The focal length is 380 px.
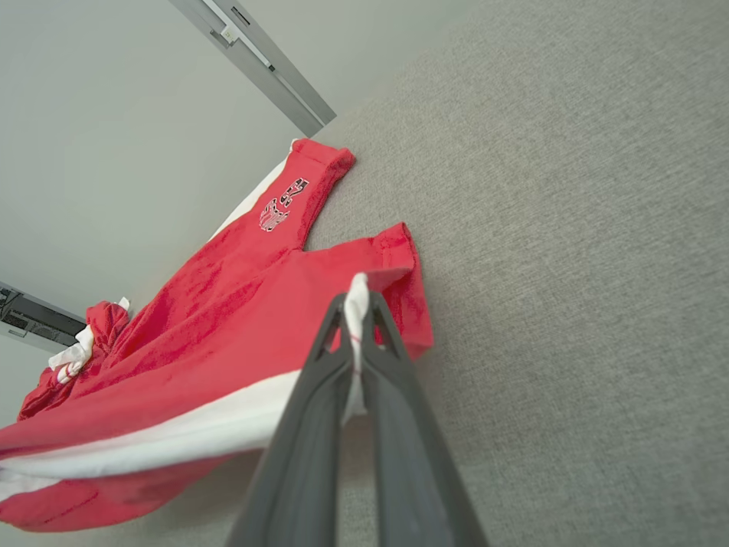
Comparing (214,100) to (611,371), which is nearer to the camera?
(611,371)

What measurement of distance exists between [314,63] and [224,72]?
0.164 metres

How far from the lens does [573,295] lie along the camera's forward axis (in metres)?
0.154

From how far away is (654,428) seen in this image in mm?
122

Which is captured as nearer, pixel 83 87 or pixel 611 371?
pixel 611 371

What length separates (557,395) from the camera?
0.467 ft

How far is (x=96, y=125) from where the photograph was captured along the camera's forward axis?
718mm

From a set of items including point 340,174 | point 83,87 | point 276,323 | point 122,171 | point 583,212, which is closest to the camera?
point 583,212

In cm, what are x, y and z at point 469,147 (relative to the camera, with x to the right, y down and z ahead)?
(6.4, -7.7, 23.5)

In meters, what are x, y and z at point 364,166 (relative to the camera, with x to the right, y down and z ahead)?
(0.000, -0.086, 0.305)

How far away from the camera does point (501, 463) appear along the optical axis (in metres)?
0.144

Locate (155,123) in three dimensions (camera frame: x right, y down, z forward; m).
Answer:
(-0.418, -0.300, 0.728)

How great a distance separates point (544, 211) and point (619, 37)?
0.372ft

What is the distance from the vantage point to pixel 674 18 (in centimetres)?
18.7

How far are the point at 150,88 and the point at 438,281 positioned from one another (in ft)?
2.425

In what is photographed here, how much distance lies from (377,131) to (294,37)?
0.447m

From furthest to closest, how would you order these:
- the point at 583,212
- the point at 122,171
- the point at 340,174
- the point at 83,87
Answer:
the point at 122,171 → the point at 83,87 → the point at 340,174 → the point at 583,212

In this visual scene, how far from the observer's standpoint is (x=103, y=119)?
711 millimetres

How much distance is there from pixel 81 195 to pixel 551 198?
3.280 feet

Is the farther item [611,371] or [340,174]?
[340,174]

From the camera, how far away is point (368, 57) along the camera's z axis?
0.673m

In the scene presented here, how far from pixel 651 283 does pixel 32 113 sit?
98.6 cm

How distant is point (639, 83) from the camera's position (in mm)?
182
